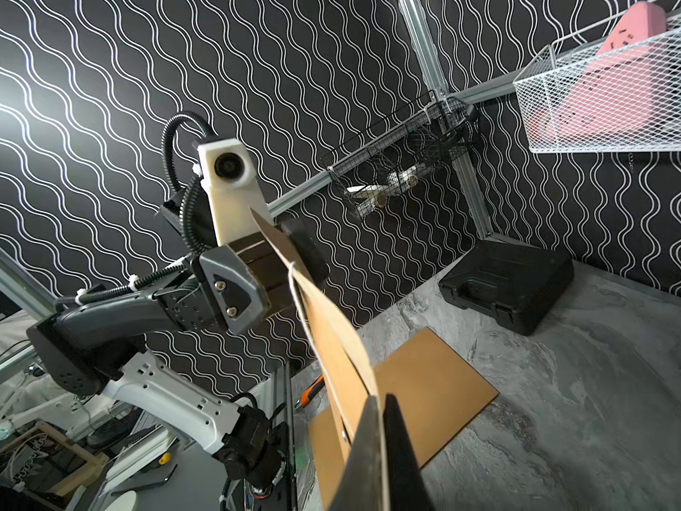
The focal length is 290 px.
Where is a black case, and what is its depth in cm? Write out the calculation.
Location: (508, 281)
Edge pixels: (462, 258), (556, 300)
Size in pixels = √((556 − 462)² + (300 − 258)²) = 103 px
Physical size ≈ 22.9 cm
Distance = focal length × physical size ÷ size in pixels = 290 × 22.9 ÷ 103 = 64.5 cm
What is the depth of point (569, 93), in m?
0.36
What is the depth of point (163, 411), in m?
0.45
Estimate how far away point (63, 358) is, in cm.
37.4
